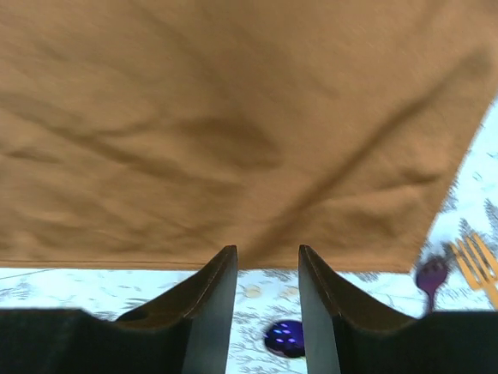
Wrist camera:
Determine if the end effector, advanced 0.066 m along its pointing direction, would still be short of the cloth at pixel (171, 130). no
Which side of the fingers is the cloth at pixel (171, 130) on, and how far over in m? left: 0.046 m
